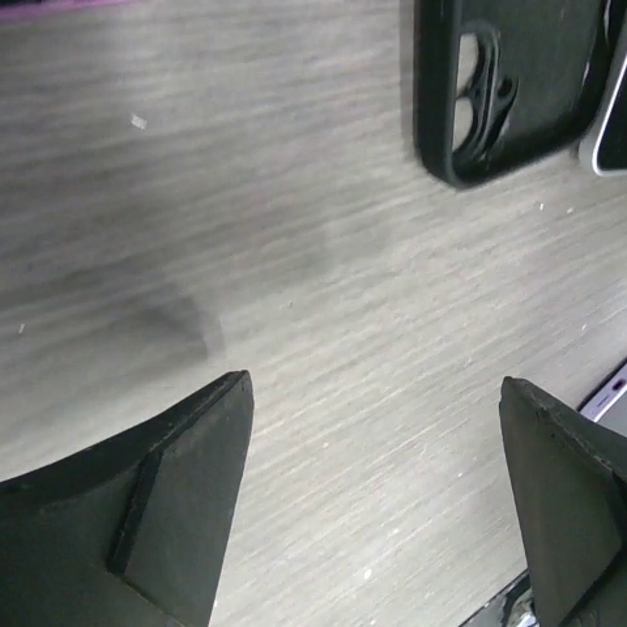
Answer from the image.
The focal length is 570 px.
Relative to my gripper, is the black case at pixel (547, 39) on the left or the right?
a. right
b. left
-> a
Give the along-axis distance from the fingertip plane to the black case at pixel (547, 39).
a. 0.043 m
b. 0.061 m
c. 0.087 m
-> c
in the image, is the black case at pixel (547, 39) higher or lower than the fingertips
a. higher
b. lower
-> a
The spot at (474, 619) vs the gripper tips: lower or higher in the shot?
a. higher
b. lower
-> b
